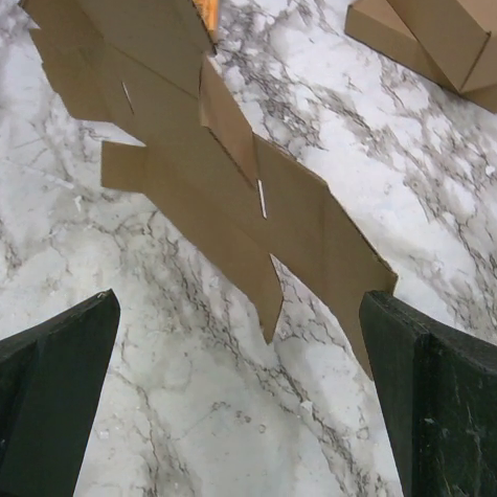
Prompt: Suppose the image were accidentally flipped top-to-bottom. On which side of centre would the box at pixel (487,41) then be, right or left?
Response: Right

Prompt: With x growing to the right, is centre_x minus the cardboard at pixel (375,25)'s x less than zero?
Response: Yes

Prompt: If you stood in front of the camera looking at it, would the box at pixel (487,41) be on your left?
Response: Yes

